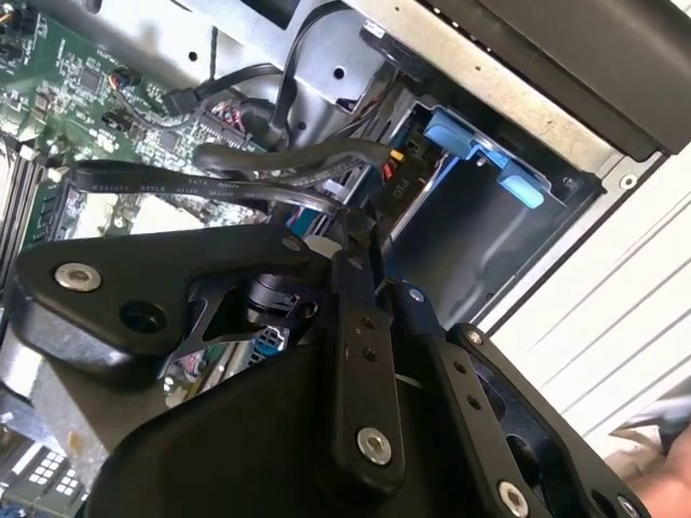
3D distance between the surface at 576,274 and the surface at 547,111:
250 millimetres
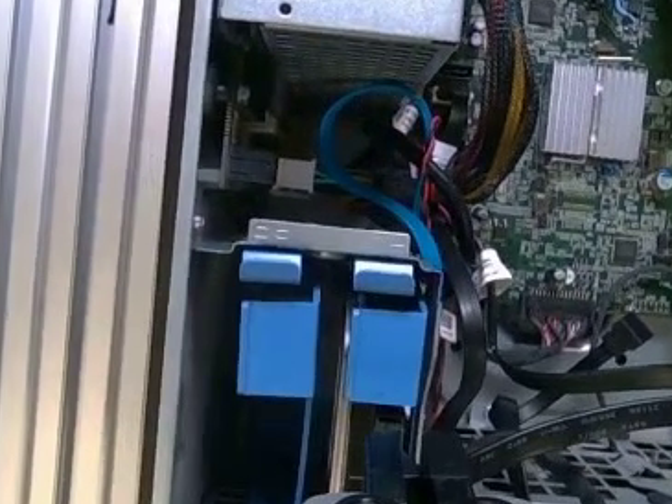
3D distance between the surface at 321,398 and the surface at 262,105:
93 millimetres
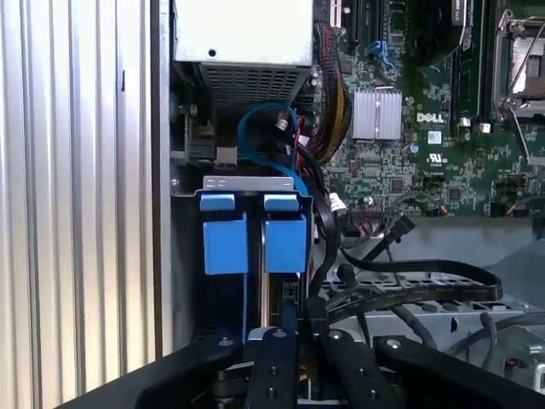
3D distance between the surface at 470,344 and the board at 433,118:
195 millimetres
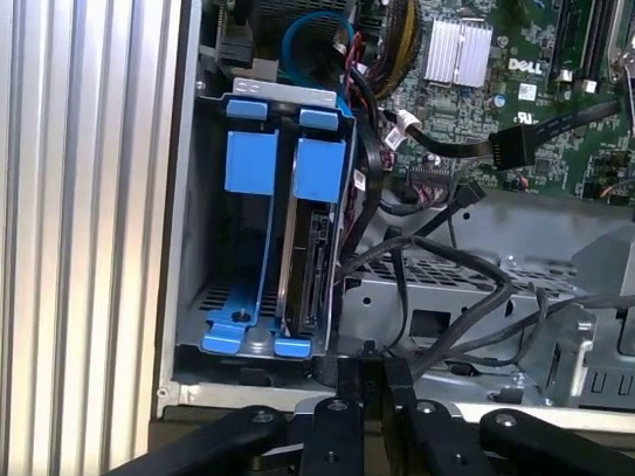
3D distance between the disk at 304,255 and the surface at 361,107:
100 millimetres
